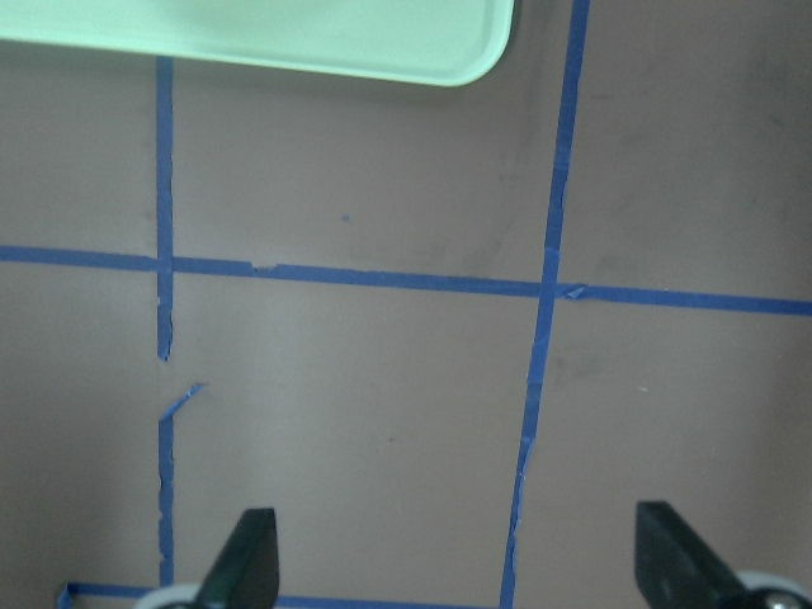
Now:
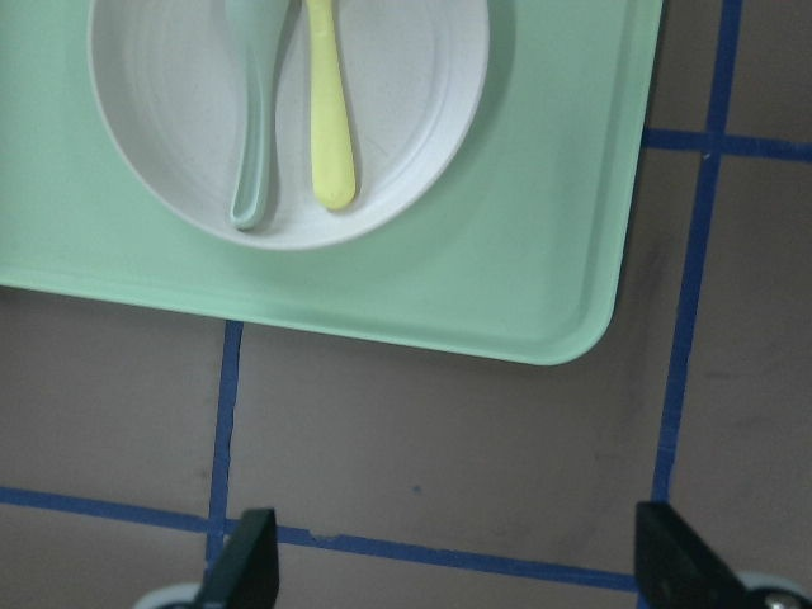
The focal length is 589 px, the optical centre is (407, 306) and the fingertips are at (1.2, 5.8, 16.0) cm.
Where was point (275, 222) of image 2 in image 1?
out of view
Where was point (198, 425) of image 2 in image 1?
[139, 170]
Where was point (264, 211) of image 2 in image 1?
out of view
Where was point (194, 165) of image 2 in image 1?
out of view
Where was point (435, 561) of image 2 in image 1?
[364, 282]
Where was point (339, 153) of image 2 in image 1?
out of view
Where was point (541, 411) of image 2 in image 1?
[450, 136]
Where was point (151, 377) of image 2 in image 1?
[90, 124]
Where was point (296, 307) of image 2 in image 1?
[221, 46]
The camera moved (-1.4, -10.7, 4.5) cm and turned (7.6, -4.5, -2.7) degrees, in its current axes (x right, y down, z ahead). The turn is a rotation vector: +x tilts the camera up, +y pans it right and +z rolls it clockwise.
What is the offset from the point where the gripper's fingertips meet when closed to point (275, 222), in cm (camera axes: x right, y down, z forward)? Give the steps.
Same point in image 1: out of view, so can't triangulate
Depth by eye ≈ 30.8 cm
Right of the camera = (x - centre x) * depth / focal length = (275 - 407) * 30.8 / 589 = -6.9 cm
Down from the camera = (y - centre y) * depth / focal length = (222 - 306) * 30.8 / 589 = -4.4 cm
Offset = (right, down, depth) - fingertips = (-6.9, -4.4, 30.8) - (1.2, 5.8, 16.0) = (-8.1, -10.2, 14.8) cm
Between the fingers? no
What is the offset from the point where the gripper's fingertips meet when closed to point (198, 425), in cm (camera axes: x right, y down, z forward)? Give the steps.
Same point in image 1: (139, 170)
Lens distortion: small
Without the rotation = (139, 170) rotated by (-7.6, 4.5, 2.7) degrees = (203, 243)
Parallax in y = 243 - 425 = -182 px
Pixels from centre = 243 - 306 = -63 px
Depth = (focal length * move down - pixels from centre * move ahead) / parallax = (589 * (-10.7) - (-63) * 4.5) / (-182) = (-6302.3 - (-283.5)) / (-182) = -6018.8 / (-182) = 33.1 cm
Right of the camera = (x - centre x) * depth / focal length = (198 - 407) * 33.1 / 589 = -11.7 cm
Down from the camera = (y - centre y) * depth / focal length = (425 - 306) * 33.1 / 589 = 6.7 cm
Offset = (right, down, depth) - fingertips = (-11.7, 6.7, 33.1) - (1.2, 5.8, 16.0) = (-12.9, 0.9, 17.1) cm
Between the fingers? no
